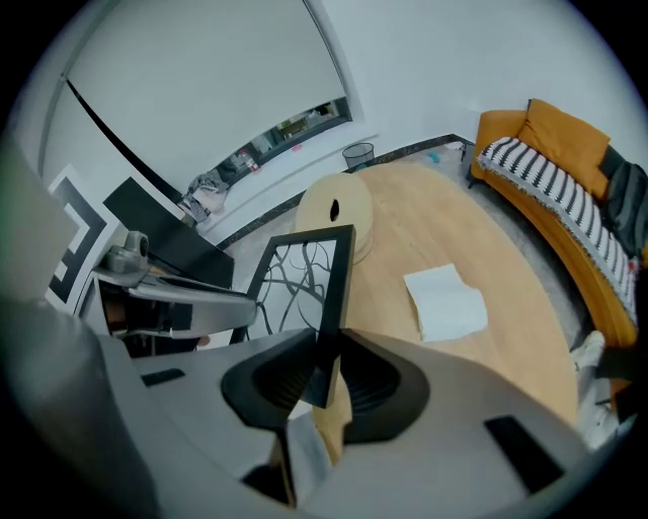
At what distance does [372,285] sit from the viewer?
0.280 meters

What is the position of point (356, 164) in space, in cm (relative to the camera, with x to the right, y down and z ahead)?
(19.9, -65.7, 98.4)

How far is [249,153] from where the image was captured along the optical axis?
0.996m

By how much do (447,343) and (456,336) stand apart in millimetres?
20

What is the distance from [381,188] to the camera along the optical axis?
39.9 cm

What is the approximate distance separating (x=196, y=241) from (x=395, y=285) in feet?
4.118

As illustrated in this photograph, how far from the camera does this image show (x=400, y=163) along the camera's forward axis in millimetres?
426

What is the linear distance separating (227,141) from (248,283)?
1.088 m

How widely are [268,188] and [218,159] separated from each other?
50.3 centimetres

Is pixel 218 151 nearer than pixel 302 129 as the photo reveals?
Yes

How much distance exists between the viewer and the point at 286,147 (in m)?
1.102

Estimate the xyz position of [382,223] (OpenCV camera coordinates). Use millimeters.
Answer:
(124, -77, 341)

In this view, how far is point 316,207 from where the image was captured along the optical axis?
1.026 ft

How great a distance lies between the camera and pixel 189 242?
2.720 feet

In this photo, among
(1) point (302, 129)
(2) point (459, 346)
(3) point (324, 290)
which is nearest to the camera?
(3) point (324, 290)

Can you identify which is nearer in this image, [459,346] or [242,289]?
[459,346]

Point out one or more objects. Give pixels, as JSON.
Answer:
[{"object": "striped cushion", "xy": [566, 192]}]

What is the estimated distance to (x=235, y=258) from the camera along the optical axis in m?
1.240
